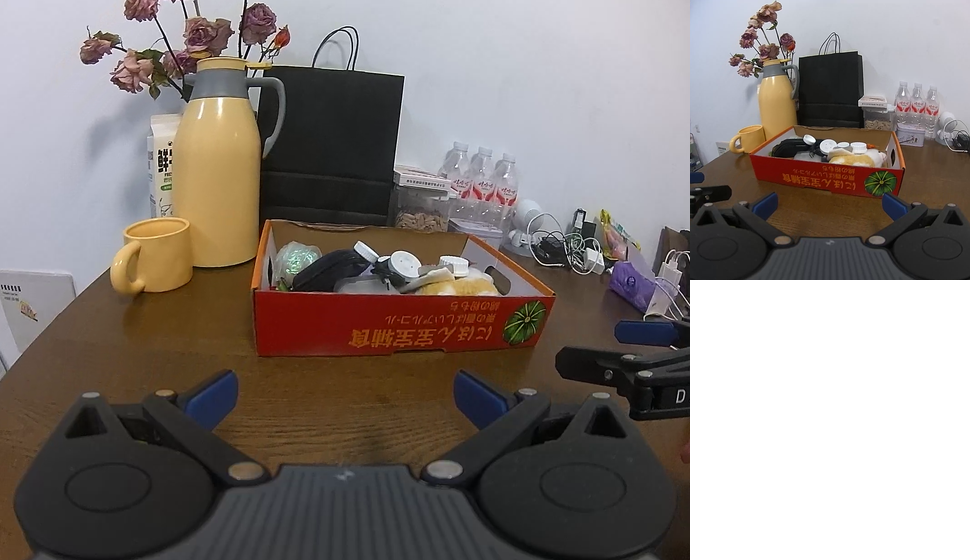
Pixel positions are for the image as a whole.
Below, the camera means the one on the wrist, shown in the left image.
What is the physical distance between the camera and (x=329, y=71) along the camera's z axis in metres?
0.516

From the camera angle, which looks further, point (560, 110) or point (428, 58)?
point (560, 110)

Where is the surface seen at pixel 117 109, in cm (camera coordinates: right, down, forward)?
(-51.2, -38.9, 56.6)

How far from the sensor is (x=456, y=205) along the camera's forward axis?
69.3cm

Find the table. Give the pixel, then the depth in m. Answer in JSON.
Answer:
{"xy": [121, 348], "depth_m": 0.284}

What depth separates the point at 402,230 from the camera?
520 millimetres

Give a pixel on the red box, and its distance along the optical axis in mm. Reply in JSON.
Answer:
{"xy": [401, 319], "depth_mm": 310}

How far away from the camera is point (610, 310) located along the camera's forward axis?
49.3cm

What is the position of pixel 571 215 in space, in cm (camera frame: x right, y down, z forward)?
(62.3, -18.3, 77.4)

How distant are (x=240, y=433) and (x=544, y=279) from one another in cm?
62.4

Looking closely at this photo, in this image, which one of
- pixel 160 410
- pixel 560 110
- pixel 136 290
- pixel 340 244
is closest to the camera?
pixel 160 410

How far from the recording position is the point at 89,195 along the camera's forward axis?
25.19 inches

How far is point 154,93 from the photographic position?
43.7 centimetres

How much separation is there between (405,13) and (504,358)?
68.5 cm

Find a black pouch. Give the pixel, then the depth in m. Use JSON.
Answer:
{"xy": [324, 268], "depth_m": 0.349}

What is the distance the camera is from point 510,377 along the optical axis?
311 millimetres

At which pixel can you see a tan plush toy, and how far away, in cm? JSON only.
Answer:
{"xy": [458, 284], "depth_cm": 37.0}

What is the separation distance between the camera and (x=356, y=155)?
0.578 meters

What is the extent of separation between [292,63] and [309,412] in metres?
0.639

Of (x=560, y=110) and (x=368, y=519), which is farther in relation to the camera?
(x=560, y=110)

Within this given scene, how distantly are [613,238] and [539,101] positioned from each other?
435 mm
